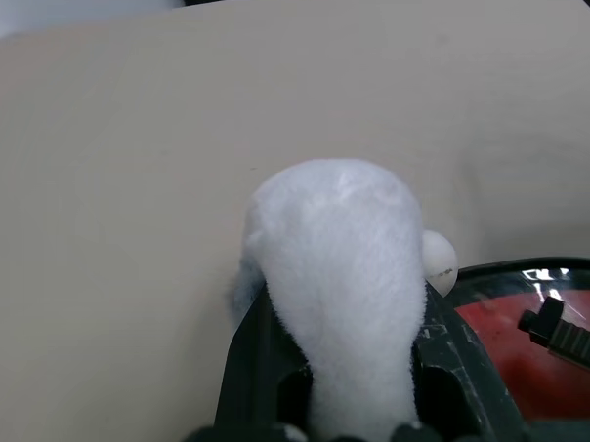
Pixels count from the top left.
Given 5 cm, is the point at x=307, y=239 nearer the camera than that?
No.
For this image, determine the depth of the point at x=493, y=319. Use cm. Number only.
12.6
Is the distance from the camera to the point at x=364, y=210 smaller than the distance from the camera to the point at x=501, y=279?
Yes.
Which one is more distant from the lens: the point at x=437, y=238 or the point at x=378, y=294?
point at x=437, y=238
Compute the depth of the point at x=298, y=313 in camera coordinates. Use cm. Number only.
6.4
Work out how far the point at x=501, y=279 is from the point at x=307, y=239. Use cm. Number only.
10.9
